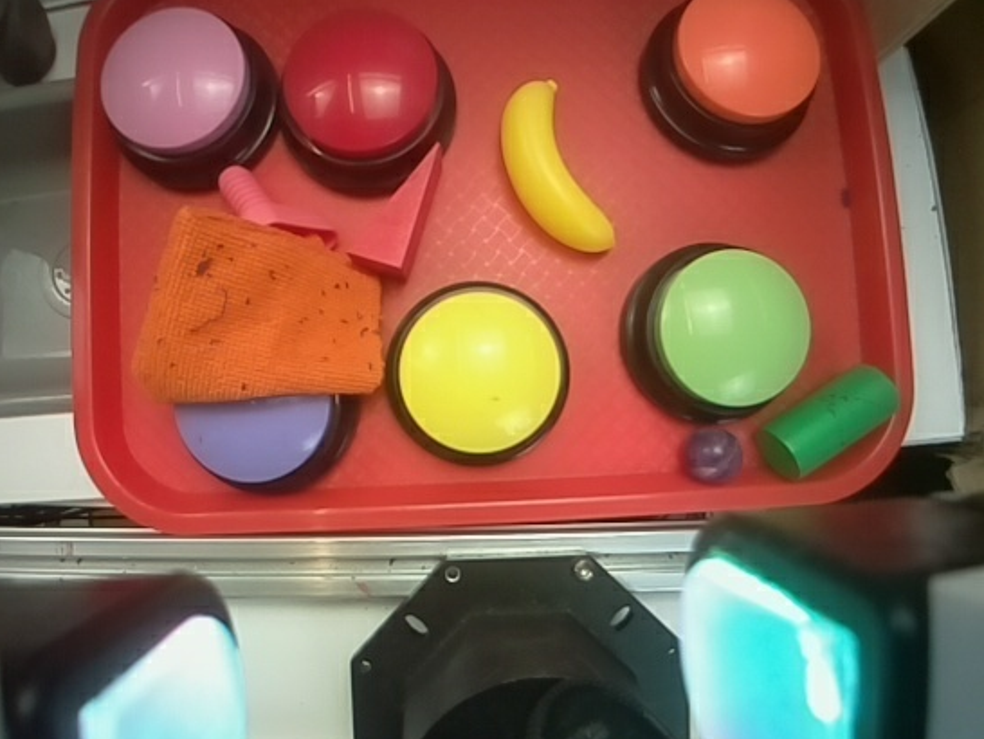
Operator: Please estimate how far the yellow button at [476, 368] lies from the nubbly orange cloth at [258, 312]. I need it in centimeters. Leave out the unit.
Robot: 9.3
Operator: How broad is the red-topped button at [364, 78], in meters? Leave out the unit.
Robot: 0.074
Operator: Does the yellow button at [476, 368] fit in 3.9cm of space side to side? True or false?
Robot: false
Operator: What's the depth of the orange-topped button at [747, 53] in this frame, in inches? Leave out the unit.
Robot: 10.3
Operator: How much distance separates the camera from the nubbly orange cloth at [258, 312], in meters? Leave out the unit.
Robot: 0.233
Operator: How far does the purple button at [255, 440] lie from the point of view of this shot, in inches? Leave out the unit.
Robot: 10.3
